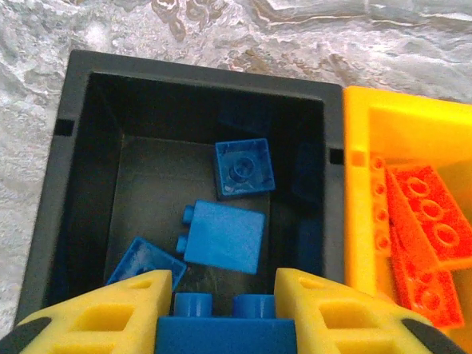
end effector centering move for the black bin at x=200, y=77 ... 1.1 cm left / 4.9 cm up
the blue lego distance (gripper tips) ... 2.4 cm
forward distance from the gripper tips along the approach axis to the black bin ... 7.0 cm
